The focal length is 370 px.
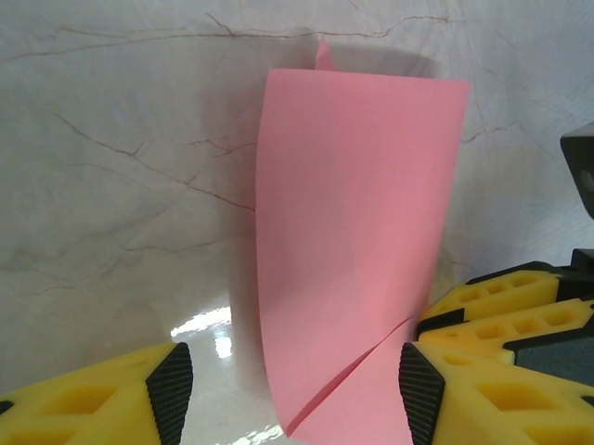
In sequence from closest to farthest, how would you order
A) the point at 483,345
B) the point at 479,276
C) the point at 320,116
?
the point at 320,116, the point at 483,345, the point at 479,276

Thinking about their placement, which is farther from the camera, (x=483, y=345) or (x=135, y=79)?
(x=483, y=345)

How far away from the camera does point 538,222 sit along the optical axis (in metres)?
0.235

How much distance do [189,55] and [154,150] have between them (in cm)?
2.5

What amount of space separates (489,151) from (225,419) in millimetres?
168

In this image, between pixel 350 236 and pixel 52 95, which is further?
pixel 350 236

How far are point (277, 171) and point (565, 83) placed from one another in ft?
0.716

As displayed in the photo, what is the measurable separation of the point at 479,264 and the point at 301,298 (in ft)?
0.403

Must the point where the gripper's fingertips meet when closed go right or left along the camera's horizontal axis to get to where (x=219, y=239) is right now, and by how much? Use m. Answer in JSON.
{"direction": "left", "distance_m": 0.021}

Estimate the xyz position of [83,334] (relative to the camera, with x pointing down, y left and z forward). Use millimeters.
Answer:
(26, 48, 84)

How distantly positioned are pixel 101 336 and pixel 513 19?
21.4 cm

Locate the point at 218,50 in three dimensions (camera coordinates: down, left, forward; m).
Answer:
(-0.044, 0.018, 0.091)

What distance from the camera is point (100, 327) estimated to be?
8.6 cm

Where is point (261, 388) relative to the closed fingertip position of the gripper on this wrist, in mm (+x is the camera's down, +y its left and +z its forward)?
(19, 11, 26)

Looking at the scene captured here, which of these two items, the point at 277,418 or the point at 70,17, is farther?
the point at 277,418

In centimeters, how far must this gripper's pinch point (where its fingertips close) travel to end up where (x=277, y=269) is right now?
3.0

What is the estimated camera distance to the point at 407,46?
0.132 meters

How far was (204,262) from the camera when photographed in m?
0.099

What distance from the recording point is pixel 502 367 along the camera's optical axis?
7.3cm

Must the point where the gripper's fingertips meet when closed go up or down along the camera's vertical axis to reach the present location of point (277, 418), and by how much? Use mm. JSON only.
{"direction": "down", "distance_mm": 32}

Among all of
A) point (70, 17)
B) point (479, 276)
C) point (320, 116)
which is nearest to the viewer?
point (70, 17)

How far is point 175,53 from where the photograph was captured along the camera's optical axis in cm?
8.5

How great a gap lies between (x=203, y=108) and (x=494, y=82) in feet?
0.486

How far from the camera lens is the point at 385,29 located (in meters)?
0.124

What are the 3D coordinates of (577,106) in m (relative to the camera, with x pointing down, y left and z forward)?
(-0.078, -0.190, 0.240)

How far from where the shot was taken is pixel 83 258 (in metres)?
0.081

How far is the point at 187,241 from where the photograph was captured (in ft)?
0.311
